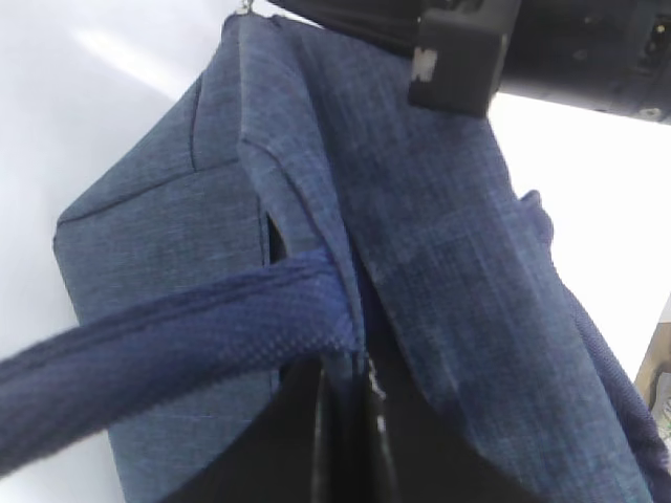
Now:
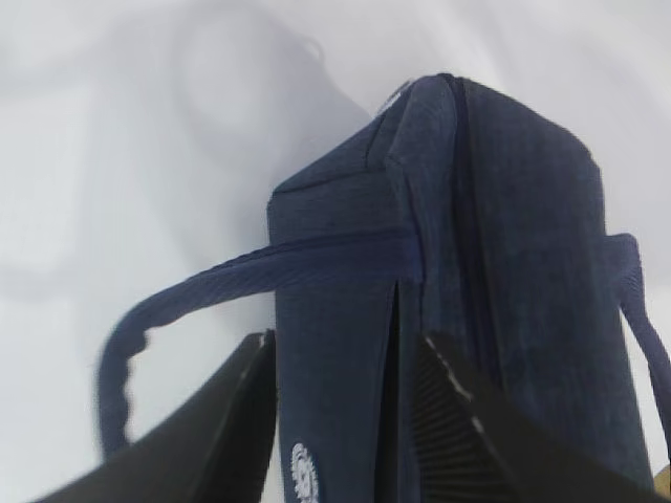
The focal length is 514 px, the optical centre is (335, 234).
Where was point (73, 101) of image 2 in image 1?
out of view
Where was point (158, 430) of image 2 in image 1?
on the gripper
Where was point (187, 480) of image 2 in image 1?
on the gripper
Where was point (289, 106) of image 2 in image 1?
[69, 130]
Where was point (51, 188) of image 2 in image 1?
out of view
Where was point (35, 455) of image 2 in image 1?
out of view
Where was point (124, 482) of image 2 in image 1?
on the gripper
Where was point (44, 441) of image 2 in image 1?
out of view
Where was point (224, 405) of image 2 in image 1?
on the gripper
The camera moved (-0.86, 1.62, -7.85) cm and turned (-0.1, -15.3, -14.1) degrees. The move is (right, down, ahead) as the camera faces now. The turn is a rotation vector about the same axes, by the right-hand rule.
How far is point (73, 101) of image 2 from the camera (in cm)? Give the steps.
In image 1: out of view, so can't triangulate
Depth by eye ≈ 27.8 cm
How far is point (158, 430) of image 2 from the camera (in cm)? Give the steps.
In image 1: it moves with the camera, so can't triangulate
Depth by eye ≈ 7.8 cm
